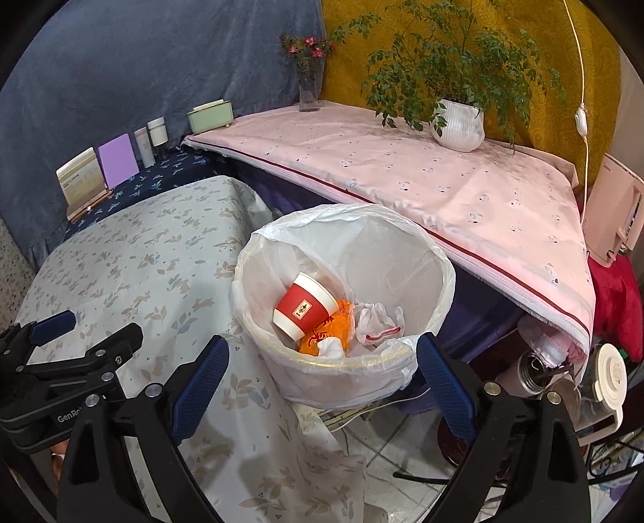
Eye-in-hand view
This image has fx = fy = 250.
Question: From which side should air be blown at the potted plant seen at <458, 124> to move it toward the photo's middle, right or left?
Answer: right

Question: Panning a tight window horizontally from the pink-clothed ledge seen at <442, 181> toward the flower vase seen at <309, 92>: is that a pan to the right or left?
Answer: left

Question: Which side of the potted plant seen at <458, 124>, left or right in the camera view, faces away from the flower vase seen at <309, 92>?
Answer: right

